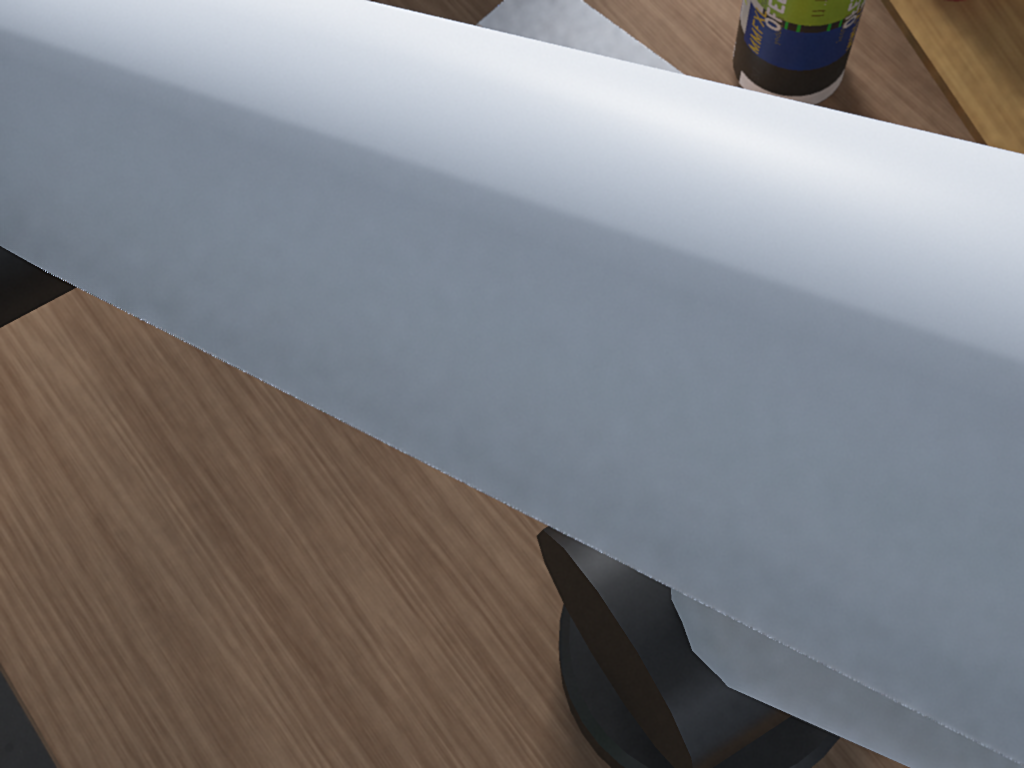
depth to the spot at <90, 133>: 21.5 centimetres
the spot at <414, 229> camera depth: 17.4 centimetres
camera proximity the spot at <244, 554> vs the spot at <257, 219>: the spot at <257, 219>
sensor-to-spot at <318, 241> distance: 18.3 centimetres
